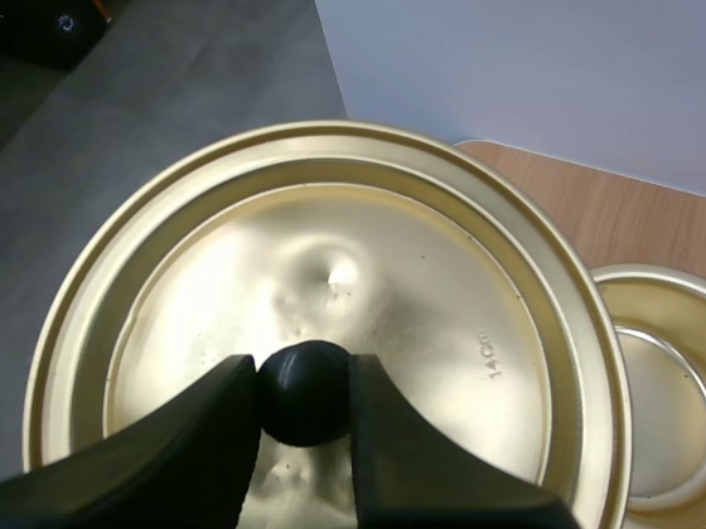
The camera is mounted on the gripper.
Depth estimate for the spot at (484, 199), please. 14.2 cm
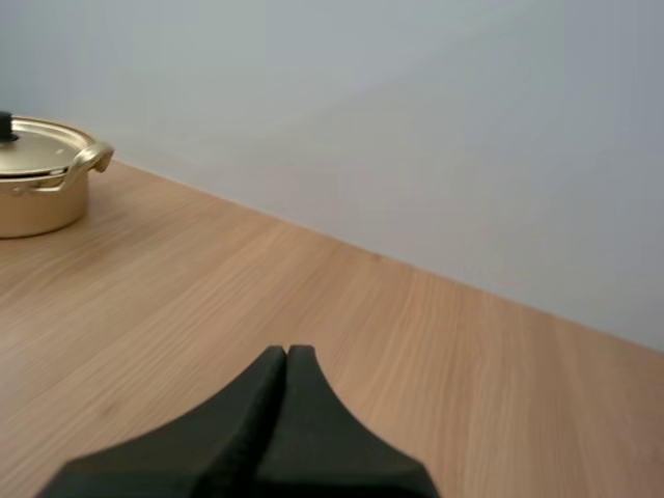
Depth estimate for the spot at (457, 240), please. 46.9 cm
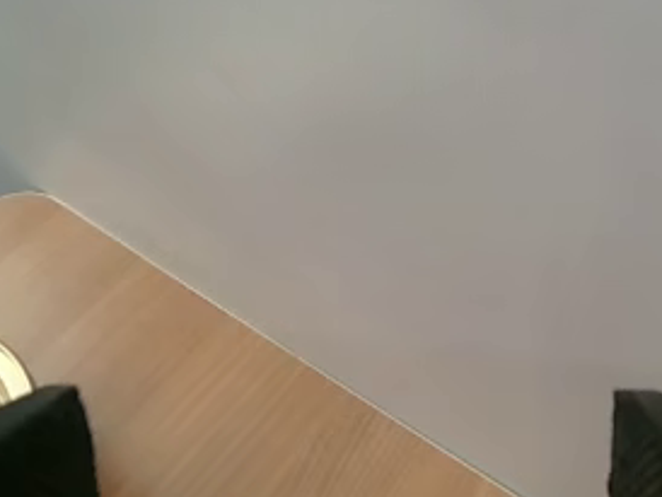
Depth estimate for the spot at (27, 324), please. 63.6 cm
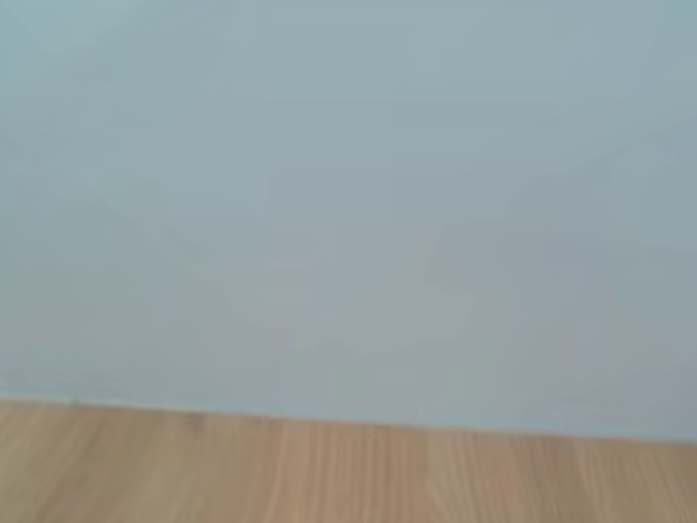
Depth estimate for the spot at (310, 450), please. 46.5 cm
